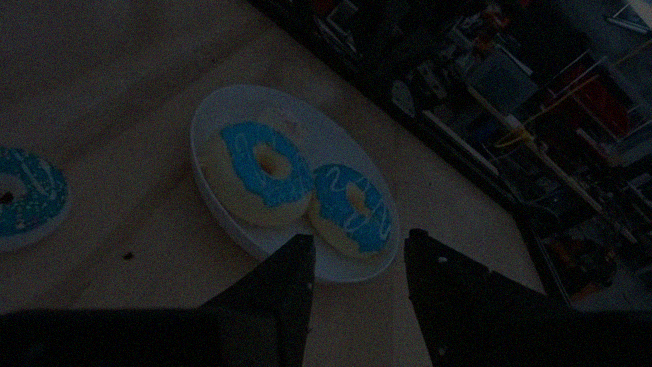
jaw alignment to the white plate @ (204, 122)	Left: 10 centimetres, up: 1 centimetre
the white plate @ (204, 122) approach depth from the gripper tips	14 centimetres
